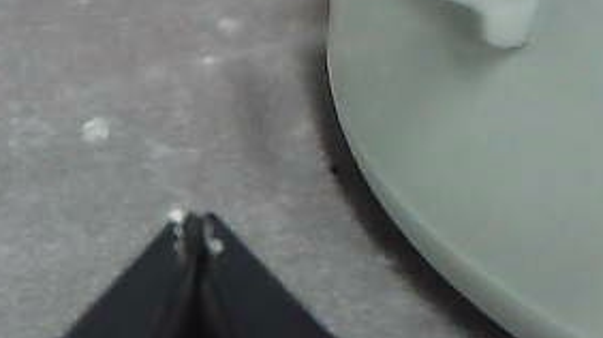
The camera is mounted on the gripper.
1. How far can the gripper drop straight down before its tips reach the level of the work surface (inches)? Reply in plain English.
The fingertips are 4.4 in off the work surface.
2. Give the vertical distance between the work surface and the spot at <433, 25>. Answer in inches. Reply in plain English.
Relative to the work surface, the height of the spot at <433, 25> is 3.5 in.
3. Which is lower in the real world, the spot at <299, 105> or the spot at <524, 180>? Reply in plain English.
Of the spot at <299, 105> and the spot at <524, 180>, the spot at <299, 105> is lower.
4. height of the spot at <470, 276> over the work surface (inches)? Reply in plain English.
Relative to the work surface, the height of the spot at <470, 276> is 1.1 in.
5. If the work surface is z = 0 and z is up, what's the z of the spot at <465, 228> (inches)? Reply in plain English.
Relative to the work surface, the height of the spot at <465, 228> is 1.6 in.
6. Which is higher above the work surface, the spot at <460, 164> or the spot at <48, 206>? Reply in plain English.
Of the spot at <460, 164> and the spot at <48, 206>, the spot at <460, 164> is higher.
